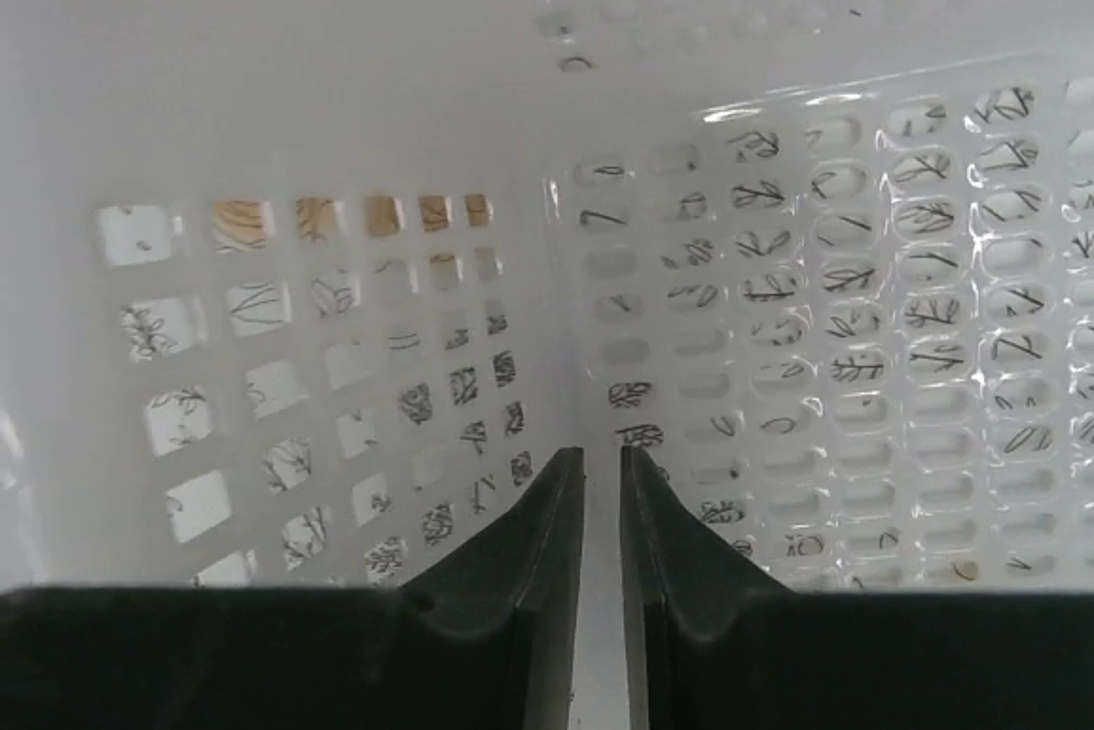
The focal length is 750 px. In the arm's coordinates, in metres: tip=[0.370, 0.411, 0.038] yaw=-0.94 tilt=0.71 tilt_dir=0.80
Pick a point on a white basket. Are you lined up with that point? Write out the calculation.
White basket: at (768, 255)
Where the gripper would land, going straight down: (614, 438)
Gap right in the picture ≈ 0.033 m
Gap up in the picture ≈ 0.042 m
Picture right, in the arm's axes = (cos(yaw), sin(yaw)) = (cos(-0.94), sin(-0.94)) = (0.590, -0.808)
Picture up, in the arm's axes = (-sin(yaw), cos(yaw)) = (0.808, 0.590)
Move = gap right × picture right + gap up × picture up = 0.033 × (0.590, -0.808) + 0.042 × (0.808, 0.590) = (0.053, -0.002) m
New position = tip + move = (0.370, 0.411) + (0.053, -0.002) = (0.423, 0.409) m
Length of the move = √(0.053² + (-0.002)²) = 0.053 m
Lined up (within 0.02 m)? 0.053 ≥ 0.02, so no
